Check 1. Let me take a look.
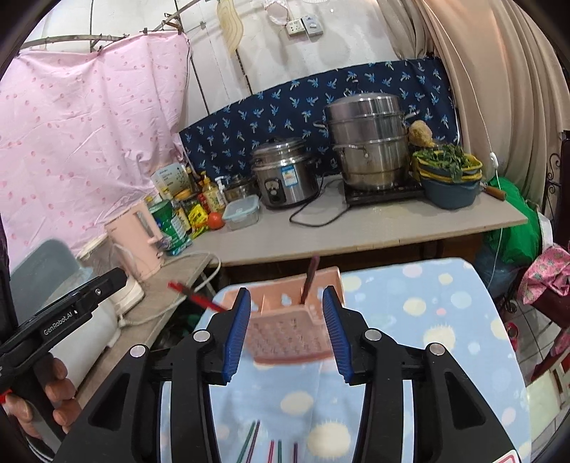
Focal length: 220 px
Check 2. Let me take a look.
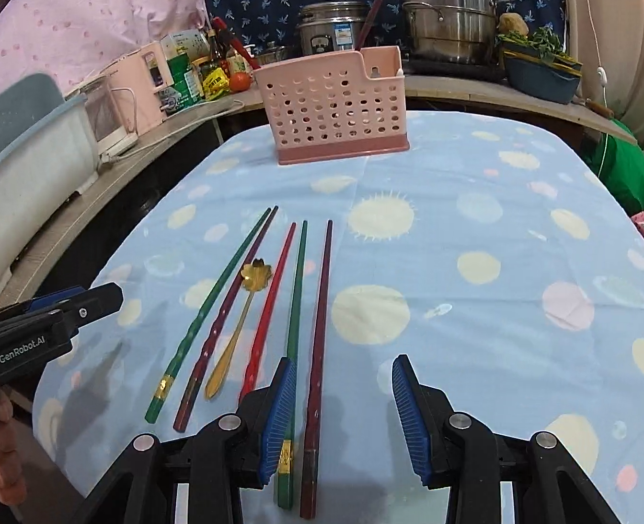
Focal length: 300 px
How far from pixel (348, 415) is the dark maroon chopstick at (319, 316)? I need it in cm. Approximately 7.4 centimeters.
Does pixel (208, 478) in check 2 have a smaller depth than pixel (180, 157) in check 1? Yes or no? Yes.
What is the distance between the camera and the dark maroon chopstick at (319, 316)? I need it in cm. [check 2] Approximately 20.4 centimeters.
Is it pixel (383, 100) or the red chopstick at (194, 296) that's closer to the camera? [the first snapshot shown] The red chopstick at (194, 296).
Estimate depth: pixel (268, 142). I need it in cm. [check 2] Approximately 49.7 centimeters.
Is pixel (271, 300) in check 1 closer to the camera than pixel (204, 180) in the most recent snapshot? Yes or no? Yes.
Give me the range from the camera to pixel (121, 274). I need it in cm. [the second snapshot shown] Approximately 30.3 centimeters.
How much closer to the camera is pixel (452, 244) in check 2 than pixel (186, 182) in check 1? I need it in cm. 90.1 centimeters.
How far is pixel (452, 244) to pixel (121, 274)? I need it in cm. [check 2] Approximately 36.0 centimeters.
